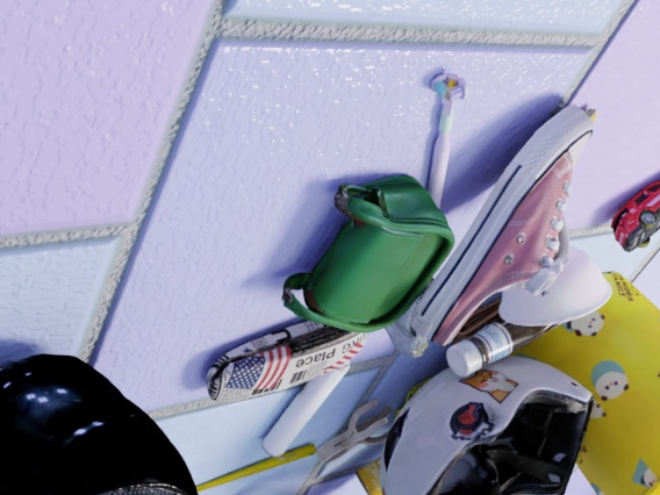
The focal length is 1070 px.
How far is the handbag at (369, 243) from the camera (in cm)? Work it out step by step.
Edge pixels: (412, 177), (326, 326)
True span ≈ 14.3 cm
Span in the image = √((412 - 326)² + (326 - 177)²) = 172 px
Depth = focal length × true span / span in the image = 1070 × 14.3 / 172 = 89.0 cm
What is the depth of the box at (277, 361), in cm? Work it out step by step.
Edge pixels: (207, 390), (366, 335)
True span ≈ 15.5 cm
Span in the image = √((366 - 207)² + (390 - 335)²) = 168 px
Depth = focal length × true span / span in the image = 1070 × 15.5 / 168 = 98.7 cm
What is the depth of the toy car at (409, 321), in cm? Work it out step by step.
Edge pixels: (419, 293), (419, 357)
True span ≈ 6.1 cm
Span in the image = 357 - 293 = 64 px
Depth = focal length × true span / span in the image = 1070 × 6.1 / 64 = 102.0 cm
